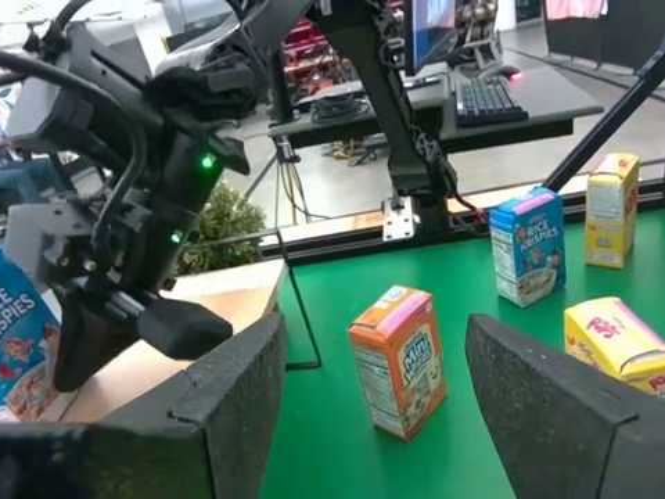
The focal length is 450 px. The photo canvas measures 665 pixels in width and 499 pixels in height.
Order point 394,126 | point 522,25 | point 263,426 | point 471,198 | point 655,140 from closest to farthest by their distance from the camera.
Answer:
point 263,426
point 394,126
point 471,198
point 655,140
point 522,25

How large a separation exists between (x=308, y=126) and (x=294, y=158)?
0.136m

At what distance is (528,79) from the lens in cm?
133.3

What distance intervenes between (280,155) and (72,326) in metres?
0.986

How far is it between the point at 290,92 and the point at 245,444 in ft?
3.986

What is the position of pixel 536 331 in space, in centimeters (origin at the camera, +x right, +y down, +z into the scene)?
(22.7, 9.2, 49.4)

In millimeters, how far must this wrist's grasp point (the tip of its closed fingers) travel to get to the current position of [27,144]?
256

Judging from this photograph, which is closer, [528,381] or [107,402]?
[528,381]

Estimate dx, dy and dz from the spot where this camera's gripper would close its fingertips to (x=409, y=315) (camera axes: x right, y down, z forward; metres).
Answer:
(0.054, 0.035, 0.269)

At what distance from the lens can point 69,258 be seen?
0.876ft

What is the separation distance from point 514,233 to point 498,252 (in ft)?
0.145

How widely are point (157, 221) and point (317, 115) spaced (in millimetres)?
914

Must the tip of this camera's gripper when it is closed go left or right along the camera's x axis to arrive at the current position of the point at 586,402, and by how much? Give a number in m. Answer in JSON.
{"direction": "right", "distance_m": 0.025}

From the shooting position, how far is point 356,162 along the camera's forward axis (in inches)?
159.25

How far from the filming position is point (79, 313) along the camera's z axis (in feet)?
1.030

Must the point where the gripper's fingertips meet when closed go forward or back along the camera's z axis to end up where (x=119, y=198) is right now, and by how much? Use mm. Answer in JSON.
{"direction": "forward", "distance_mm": 159}

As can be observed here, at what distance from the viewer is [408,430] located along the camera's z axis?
0.402 m

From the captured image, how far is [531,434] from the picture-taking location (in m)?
0.077

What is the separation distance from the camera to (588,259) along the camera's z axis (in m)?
0.572

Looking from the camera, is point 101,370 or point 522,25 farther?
point 522,25

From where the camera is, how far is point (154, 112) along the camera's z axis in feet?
0.954

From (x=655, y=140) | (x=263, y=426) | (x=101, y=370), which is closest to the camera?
(x=263, y=426)

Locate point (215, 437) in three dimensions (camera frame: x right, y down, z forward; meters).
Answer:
(-0.016, 0.026, 0.062)

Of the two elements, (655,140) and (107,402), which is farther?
(655,140)

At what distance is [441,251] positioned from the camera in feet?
2.291

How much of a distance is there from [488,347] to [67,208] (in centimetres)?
28.1

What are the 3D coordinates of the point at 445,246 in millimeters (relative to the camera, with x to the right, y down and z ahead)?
(178, -5, 708)
